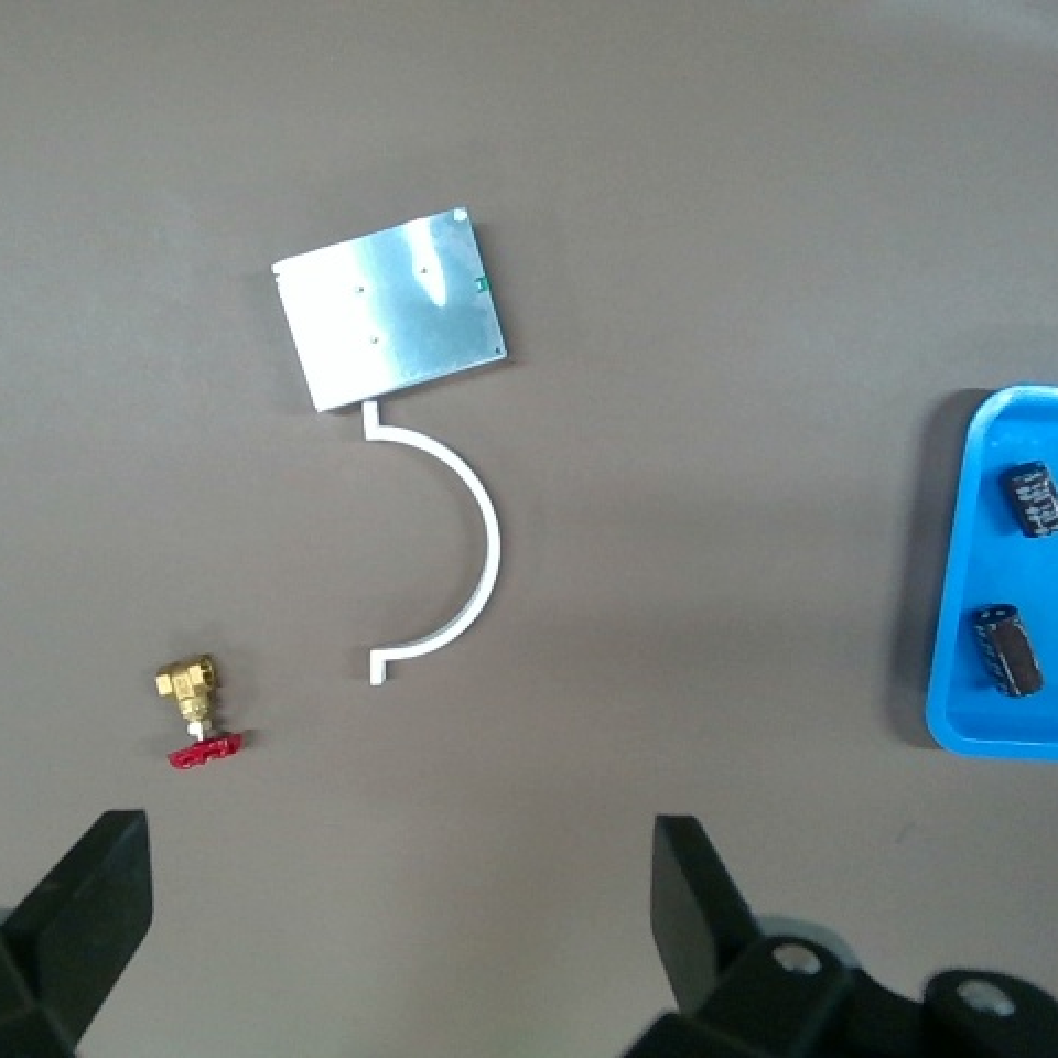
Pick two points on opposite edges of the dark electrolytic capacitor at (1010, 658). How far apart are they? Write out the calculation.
Actual size ≈ 6.6 cm
Edges: (991, 607), (1023, 694)
Size in pixels = √((1023 − 991)² + (694 − 607)²) = 93 px
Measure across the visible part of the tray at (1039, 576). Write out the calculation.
Actual size ≈ 26.2 cm
Edges: (1039, 386), (1039, 757)
Size in pixels = 757 − 386 = 371 px
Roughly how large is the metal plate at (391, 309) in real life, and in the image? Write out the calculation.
Actual size ≈ 12.9 cm
Edges: (293, 339), (485, 281)
Size in pixels = √((485 − 293)² + (339 − 281)²) = 201 px
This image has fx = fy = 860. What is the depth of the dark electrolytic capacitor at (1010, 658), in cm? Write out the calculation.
Depth = focal length × actual size / size in pixels = 860 × 6.6 / 93 = 61.0 cm
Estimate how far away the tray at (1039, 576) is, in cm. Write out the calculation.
Depth = focal length × actual size / size in pixels = 860 × 26.2 / 371 = 60.7 cm
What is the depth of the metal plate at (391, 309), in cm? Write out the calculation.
Depth = focal length × actual size / size in pixels = 860 × 12.9 / 201 = 55.2 cm
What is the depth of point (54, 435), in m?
0.598
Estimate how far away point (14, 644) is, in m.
0.620
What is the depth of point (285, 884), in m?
0.650
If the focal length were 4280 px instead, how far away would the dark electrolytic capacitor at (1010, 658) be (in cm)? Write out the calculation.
Depth = focal length × actual size / size in pixels = 4280 × 6.6 / 93 = 303.7 cm
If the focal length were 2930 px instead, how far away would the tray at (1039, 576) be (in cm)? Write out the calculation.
Depth = focal length × actual size / size in pixels = 2930 × 26.2 / 371 = 206.9 cm
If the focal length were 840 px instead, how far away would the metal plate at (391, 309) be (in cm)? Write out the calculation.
Depth = focal length × actual size / size in pixels = 840 × 12.9 / 201 = 53.9 cm
